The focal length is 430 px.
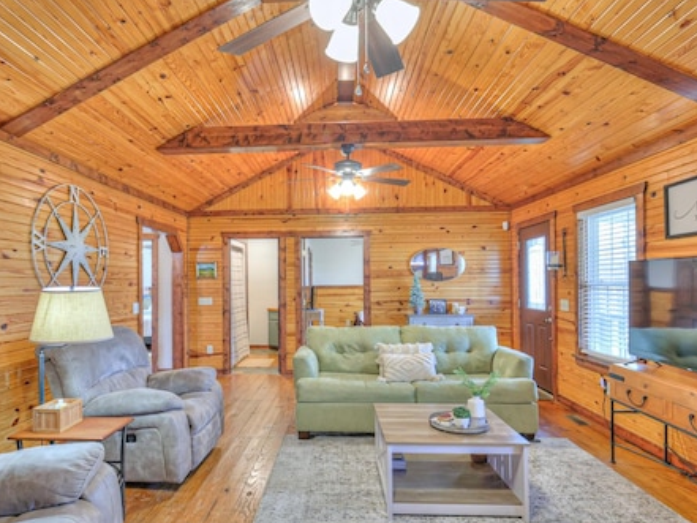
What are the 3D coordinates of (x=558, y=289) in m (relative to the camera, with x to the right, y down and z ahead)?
(2.41, 0.34, 5.25)

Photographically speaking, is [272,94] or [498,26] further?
[272,94]

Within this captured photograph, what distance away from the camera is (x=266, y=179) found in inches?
264

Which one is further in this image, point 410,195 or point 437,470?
point 410,195

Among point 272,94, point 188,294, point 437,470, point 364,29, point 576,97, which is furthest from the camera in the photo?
point 188,294

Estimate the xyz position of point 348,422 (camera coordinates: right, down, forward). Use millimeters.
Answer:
(-13, 1445, 3826)

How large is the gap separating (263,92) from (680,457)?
4.60 meters

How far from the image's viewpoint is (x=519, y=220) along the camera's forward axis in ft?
21.1

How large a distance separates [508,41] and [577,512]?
313 cm

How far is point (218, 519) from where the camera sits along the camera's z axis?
249 centimetres

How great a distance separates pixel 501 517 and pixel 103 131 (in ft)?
13.4

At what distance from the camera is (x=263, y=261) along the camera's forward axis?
347 inches

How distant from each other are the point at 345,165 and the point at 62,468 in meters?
3.68

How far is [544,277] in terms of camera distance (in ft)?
18.8

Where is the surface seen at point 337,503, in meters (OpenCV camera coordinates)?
(-0.08, 1.53, 2.67)

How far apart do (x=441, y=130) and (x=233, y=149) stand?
211 centimetres

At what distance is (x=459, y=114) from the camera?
4563 mm

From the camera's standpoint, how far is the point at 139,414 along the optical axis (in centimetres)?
276

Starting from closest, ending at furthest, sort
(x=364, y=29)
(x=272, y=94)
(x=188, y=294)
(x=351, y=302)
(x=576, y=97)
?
(x=364, y=29), (x=576, y=97), (x=272, y=94), (x=188, y=294), (x=351, y=302)

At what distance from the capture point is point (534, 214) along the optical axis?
597 cm

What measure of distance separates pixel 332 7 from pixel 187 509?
2.86m

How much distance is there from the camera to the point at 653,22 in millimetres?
2622

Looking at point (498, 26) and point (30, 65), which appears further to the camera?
point (498, 26)
